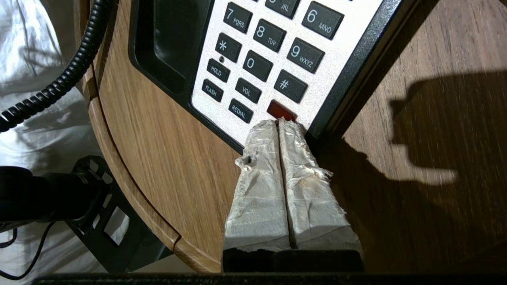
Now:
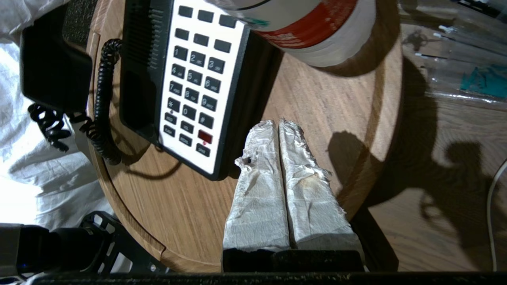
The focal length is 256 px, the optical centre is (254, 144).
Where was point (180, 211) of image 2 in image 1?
[206, 199]
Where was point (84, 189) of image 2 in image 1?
[78, 129]
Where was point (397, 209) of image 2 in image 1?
hidden
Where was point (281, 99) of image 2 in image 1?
[422, 67]
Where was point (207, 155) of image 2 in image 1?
hidden
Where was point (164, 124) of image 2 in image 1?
[204, 78]
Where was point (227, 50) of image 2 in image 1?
out of view
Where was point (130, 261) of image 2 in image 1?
[127, 216]
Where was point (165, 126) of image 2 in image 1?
[206, 82]
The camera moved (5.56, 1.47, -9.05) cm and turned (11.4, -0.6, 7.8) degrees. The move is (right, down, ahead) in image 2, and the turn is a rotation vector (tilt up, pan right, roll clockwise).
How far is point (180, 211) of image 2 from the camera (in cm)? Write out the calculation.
Same point in image 1: (206, 199)
Lens distortion: small
With the camera's turn undone = (206, 199) rotated by (-11.4, 0.6, -7.8) degrees = (218, 262)
Disparity in y = 262 − 211 = 51 px
Pixels from centre = 262 − 144 = 118 px
Depth = (focal length × move down − pixels from centre × move ahead) / disparity = (256 × 1.47 − 118 × (-9.05)) / 51 = (376.32 − (-1067.9)) / 51 = 1444.22 / 51 = 28.3 cm
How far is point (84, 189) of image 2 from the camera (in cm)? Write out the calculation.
Same point in image 1: (78, 129)
Lens distortion: small
With the camera's turn undone = (78, 129) rotated by (-11.4, 0.6, -7.8) degrees = (82, 204)
Disparity in y = 204 − 189 = 15 px
Pixels from centre = 204 − 144 = 60 px
Depth = (focal length × move down − pixels from centre × move ahead) / disparity = (256 × 1.47 − 60 × (-9.05)) / 15 = (376.32 − (-543)) / 15 = 919.32 / 15 = 61.3 cm
